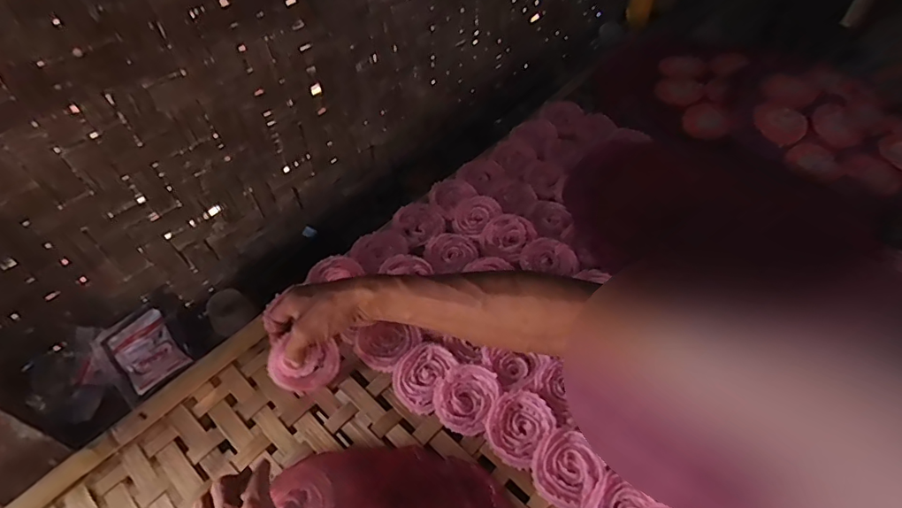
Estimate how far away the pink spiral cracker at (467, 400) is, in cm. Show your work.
Edge pixels: (481, 365), (451, 430)
True size ≈ 7.9 cm
Size in the image = √((481 - 451)² + (430 - 365)²) = 72 px
Focal length ≈ 500 px
Depth = focal length × true size / size in the image = 500 × 7.9 / 72 = 54.9 cm
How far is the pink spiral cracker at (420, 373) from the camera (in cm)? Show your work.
Edge pixels: (438, 343), (406, 407)
True size ≈ 8.2 cm
Size in the image = √((438 - 406)² + (407 - 343)²) = 72 px
Depth = focal length × true size / size in the image = 500 × 8.2 / 72 = 56.9 cm
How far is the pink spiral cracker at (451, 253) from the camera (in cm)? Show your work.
Edge pixels: (423, 253), (479, 253)
True size ≈ 7.6 cm
Size in the image = 479 - 423 = 56 px
Depth = focal length × true size / size in the image = 500 × 7.6 / 56 = 67.9 cm
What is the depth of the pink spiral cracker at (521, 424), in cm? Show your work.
Edge pixels: (538, 394), (498, 457)
True size ≈ 7.8 cm
Size in the image = √((538 - 498)² + (457 - 394)²) = 75 px
Depth = focal length × true size / size in the image = 500 × 7.8 / 75 = 52.0 cm
